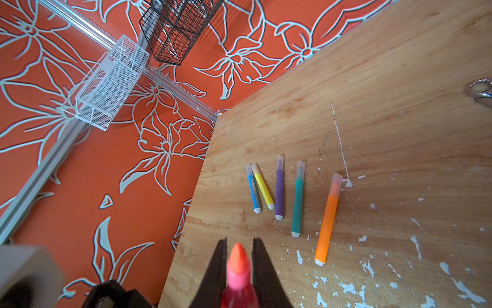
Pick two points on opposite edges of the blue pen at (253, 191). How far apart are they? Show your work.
Physical size ≈ 13.2 cm
Opposite edges: (248, 164), (258, 213)
Size in pixels = √((258 - 248)² + (213 - 164)²) = 50 px
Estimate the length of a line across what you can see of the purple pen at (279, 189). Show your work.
Physical size ≈ 13.4 cm
Opposite edges: (279, 155), (279, 219)
Size in pixels = 219 - 155 = 64 px
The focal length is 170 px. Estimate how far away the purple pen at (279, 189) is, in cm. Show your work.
Distance from the camera = focal length × physical size / size in pixels = 170 × 13.4 / 64 = 35.6 cm
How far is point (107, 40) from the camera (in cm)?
62.8
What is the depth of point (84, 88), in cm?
43.7
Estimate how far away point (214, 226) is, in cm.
49.6
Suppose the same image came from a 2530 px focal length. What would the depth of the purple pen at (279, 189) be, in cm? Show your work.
Distance from the camera = focal length × physical size / size in pixels = 2530 × 13.4 / 64 = 529.7 cm
